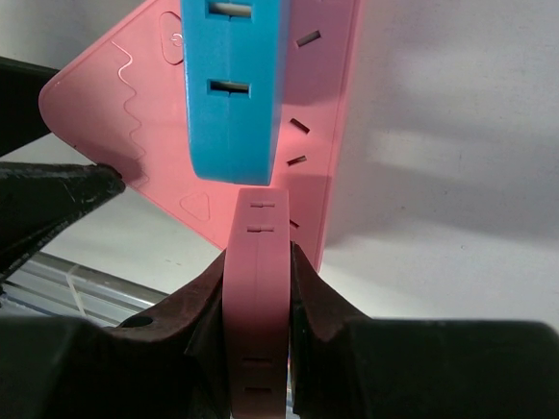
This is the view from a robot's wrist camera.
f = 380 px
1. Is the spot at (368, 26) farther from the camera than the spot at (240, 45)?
Yes.
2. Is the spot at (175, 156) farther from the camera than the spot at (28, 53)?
No.
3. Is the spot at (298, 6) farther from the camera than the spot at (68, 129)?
No.
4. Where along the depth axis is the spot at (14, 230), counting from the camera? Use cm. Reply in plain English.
The distance from the camera to the spot at (14, 230) is 13.6 cm.
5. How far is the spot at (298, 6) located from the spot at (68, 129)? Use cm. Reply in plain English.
The distance separating the spot at (298, 6) and the spot at (68, 129) is roughly 9.8 cm.
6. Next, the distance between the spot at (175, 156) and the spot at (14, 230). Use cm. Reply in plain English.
The vector from the spot at (175, 156) to the spot at (14, 230) has a length of 6.4 cm.
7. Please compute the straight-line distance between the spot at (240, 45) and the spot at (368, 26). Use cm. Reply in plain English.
The direct distance between the spot at (240, 45) and the spot at (368, 26) works out to 6.4 cm.
